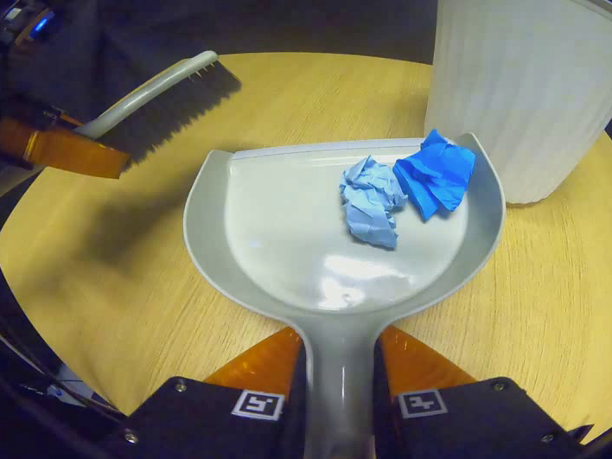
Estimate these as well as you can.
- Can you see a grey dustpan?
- yes
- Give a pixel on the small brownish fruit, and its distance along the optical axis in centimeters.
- small brownish fruit not found
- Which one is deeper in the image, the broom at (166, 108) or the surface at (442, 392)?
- the broom at (166, 108)
